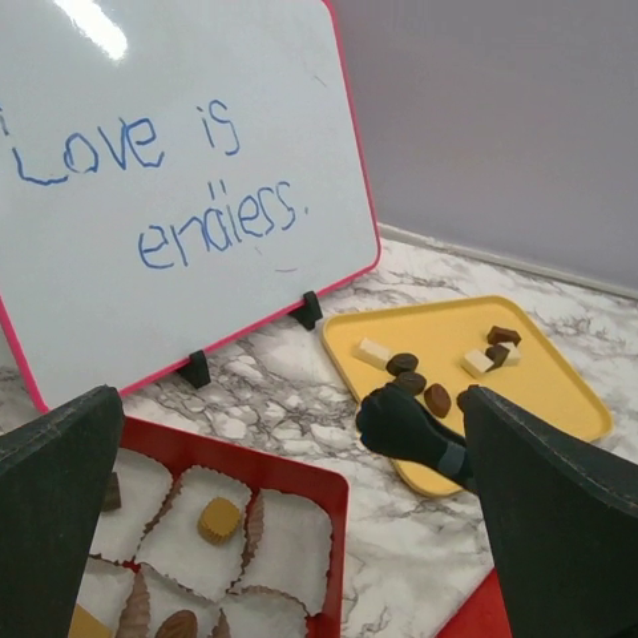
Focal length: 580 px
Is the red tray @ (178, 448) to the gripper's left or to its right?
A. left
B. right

A. left

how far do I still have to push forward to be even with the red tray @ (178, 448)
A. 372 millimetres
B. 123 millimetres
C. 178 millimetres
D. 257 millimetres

B. 123 millimetres

